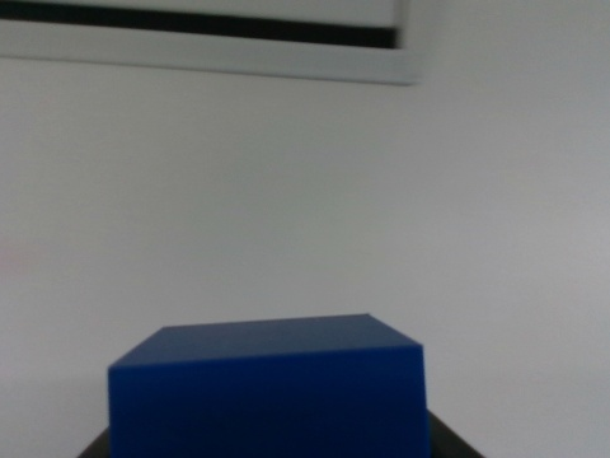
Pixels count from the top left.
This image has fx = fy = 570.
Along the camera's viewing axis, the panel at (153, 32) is 0.242 meters out.
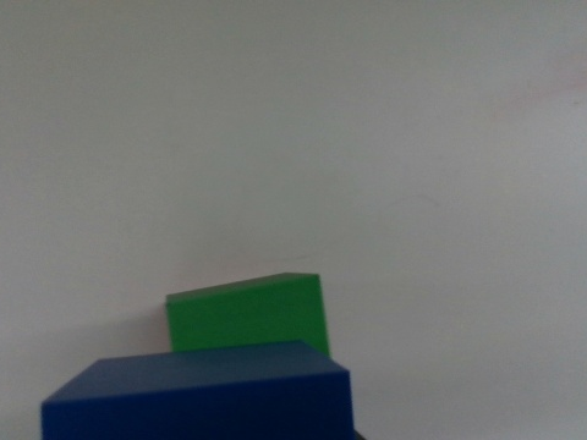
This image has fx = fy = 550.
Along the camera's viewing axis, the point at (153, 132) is 0.260 meters out.
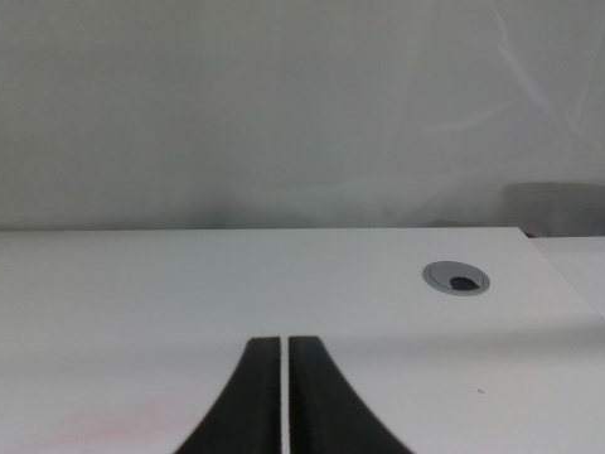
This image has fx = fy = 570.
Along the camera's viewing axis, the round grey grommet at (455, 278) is 0.525 meters out.
